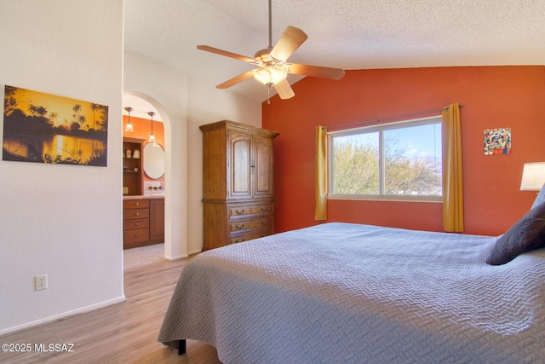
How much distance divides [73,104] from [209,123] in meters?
2.17

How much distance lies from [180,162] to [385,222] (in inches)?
119

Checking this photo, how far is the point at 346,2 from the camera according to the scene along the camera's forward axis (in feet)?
7.30

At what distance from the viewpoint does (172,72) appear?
12.2ft

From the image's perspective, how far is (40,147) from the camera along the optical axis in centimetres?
200

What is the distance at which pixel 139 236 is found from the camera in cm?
445

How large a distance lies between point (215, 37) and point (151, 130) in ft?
9.92

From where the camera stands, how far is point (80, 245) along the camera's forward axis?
2189 millimetres

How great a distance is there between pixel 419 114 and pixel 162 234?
14.8ft

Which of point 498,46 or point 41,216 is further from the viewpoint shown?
point 498,46

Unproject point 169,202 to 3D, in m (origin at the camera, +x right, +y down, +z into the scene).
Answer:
(-1.44, 0.29, 3.71)

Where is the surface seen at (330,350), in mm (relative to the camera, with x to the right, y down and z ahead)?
(209, 604, 945)

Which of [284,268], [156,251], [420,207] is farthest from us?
[156,251]

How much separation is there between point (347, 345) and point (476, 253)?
1081 millimetres

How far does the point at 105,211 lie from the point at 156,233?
252 centimetres

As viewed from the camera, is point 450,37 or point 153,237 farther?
point 153,237

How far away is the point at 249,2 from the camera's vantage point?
8.60 feet

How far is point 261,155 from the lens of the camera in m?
4.32

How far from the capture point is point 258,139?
428cm

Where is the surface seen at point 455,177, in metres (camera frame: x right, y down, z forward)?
(2.14, -0.05, 3.09)

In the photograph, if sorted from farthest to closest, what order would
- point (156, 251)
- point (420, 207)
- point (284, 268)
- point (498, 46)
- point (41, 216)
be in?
point (156, 251)
point (420, 207)
point (498, 46)
point (41, 216)
point (284, 268)

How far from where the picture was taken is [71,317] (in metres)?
2.10
